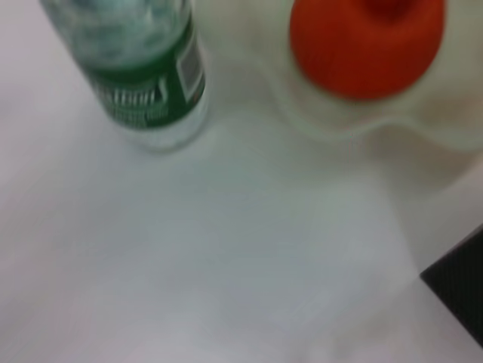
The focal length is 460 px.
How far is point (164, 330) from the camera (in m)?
0.23
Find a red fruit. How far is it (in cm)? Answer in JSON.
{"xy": [364, 49], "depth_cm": 24.0}
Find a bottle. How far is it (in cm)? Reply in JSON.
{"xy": [134, 49], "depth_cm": 18.6}
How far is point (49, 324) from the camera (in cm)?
23.6
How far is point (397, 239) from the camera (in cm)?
24.6
